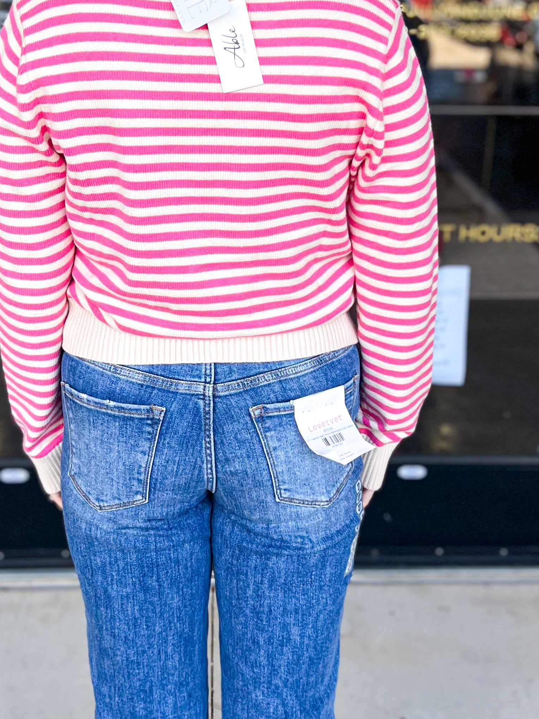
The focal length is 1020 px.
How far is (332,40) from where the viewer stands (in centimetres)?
112

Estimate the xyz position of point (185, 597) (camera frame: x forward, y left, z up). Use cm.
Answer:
(137, 11, -31)

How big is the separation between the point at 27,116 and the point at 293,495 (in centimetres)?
56

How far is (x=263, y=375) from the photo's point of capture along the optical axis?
1.27m

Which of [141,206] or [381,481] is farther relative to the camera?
[381,481]

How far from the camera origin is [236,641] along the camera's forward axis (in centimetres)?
139

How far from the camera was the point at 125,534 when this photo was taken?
4.27 feet

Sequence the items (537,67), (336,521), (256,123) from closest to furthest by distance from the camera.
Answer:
(256,123), (336,521), (537,67)

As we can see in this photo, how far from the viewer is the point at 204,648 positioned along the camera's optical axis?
1.45m

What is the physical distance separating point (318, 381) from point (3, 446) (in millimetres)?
1731

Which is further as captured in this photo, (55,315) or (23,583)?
(23,583)

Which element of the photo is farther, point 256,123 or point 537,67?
point 537,67

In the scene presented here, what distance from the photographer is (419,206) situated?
1295mm

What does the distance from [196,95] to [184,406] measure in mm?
381

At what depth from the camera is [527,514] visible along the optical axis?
270 cm

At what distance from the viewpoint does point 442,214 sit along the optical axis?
2.55 metres

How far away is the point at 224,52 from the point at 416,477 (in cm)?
175

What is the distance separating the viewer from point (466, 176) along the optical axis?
2523mm

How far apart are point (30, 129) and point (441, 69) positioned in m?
1.44

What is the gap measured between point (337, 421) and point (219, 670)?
0.94 metres

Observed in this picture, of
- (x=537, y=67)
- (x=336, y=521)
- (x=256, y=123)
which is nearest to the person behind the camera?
(x=256, y=123)

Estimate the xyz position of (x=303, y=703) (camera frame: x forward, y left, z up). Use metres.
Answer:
(1.41, -0.05, -0.46)

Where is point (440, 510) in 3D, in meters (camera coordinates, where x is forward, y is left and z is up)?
(2.70, -0.44, -0.39)
